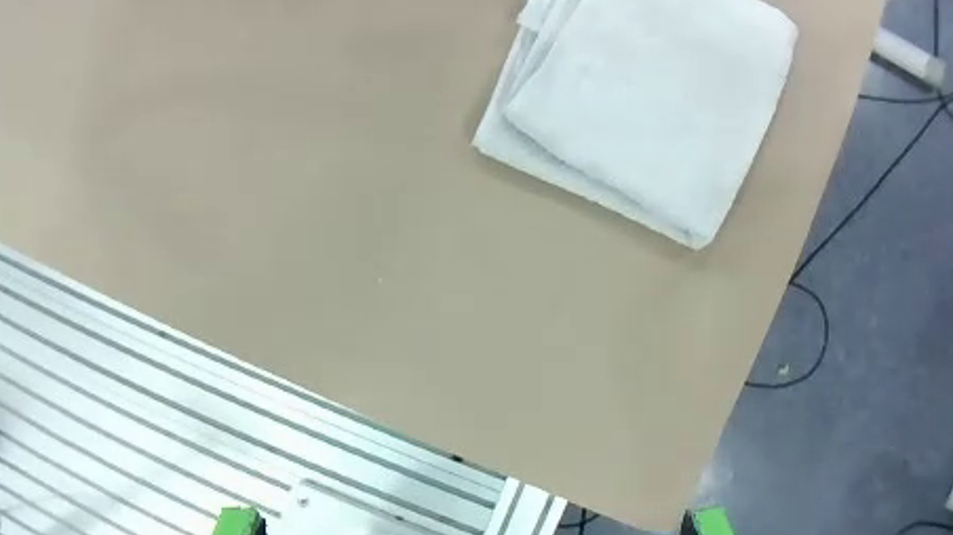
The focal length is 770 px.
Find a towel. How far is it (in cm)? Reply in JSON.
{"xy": [646, 72], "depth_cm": 49.3}
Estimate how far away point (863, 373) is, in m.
1.406
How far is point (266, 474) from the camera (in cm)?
69.6
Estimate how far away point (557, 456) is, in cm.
54.5
